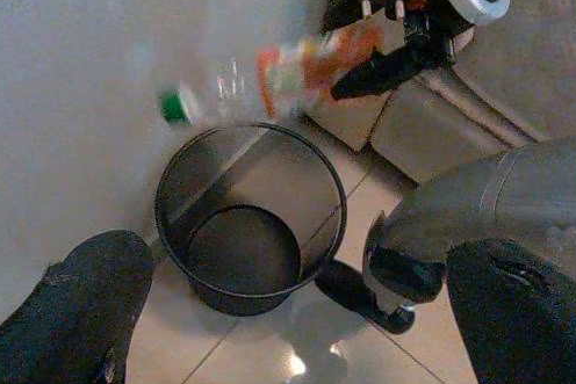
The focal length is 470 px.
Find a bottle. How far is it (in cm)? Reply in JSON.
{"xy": [292, 77], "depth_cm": 36.4}
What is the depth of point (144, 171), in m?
0.63
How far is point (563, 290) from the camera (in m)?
0.07
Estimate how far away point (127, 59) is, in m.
0.46
